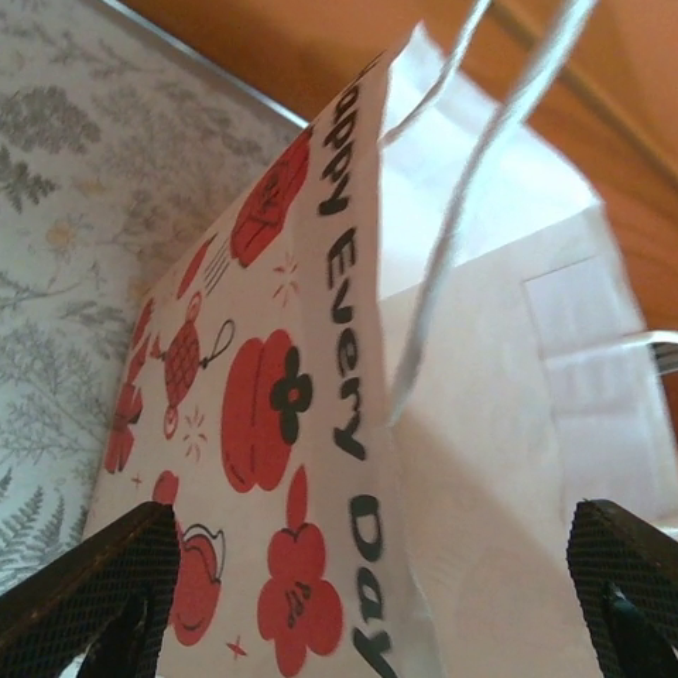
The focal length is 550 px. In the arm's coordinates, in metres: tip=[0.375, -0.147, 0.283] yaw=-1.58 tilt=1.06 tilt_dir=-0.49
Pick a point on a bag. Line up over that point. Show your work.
Bag: at (478, 468)
Going straight down, the gripper lands at: (47, 562)
Offset right in the picture ≈ 0.162 m
Offset up in the picture ≈ 0.045 m
Picture right, in the arm's axes = (cos(yaw), sin(yaw)) = (cos(-1.58), sin(-1.58)) = (-0.009, -1.000)
Picture up, in the arm's axes = (-sin(yaw), cos(yaw)) = (1.000, -0.009)
Move = offset right × picture right + offset up × picture up = 0.162 × (-0.009, -1.000) + 0.045 × (1.000, -0.009) = (0.044, -0.162) m
Target = tip + move = (0.375, -0.147) + (0.044, -0.162) = (0.419, -0.309) m
Length of the move = √(0.044² + (-0.162)²) = 0.168 m
Lined up before the move (within 0.02 m)? 0.168 ≥ 0.02, so no
